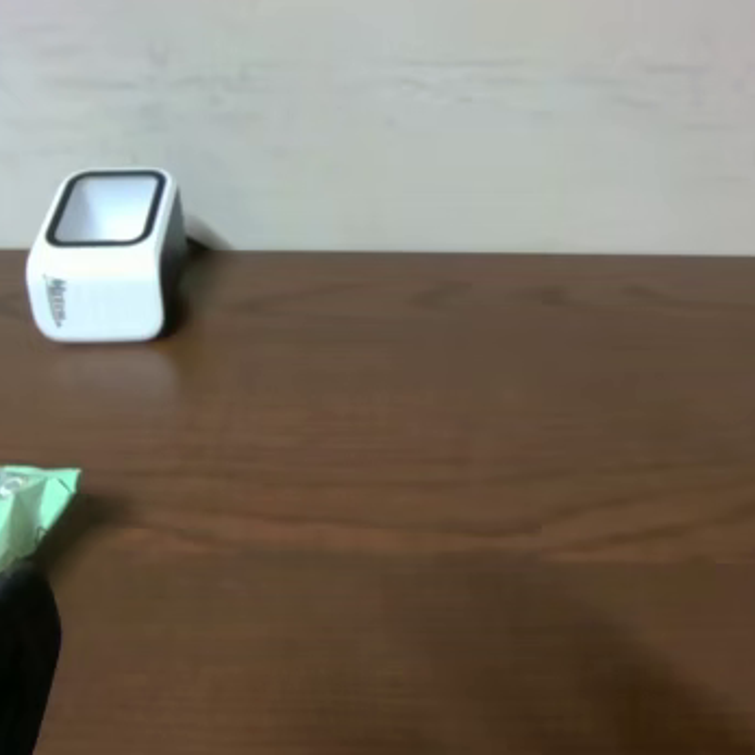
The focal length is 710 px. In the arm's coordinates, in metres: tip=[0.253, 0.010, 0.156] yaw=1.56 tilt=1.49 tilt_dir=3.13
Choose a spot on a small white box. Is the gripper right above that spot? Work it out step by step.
Small white box: pixel (105, 257)
Going straight down, the gripper lands: below the image
Gap right in the image: about -0.190 m
Gap up in the image: about 0.363 m
Image right, in the arm's axes = (cos(yaw), sin(yaw)) = (cos(1.56), sin(1.56)) = (0.011, 1.000)
Image up, in the arm's axes = (-sin(yaw), cos(yaw)) = (-1.000, 0.011)
Move = gap right * image right + gap up * image up = -0.190 * (0.011, 1.000) + 0.363 * (-1.000, 0.011) = (-0.365, -0.186) m
New position = tip + move = (0.253, 0.010) + (-0.365, -0.186) = (-0.112, -0.176) m
Distance to move = sqrt((-0.365)^2 + (-0.186)^2) = 0.410 m
Lined up (within 0.02 m)? 0.410 >= 0.02, so no
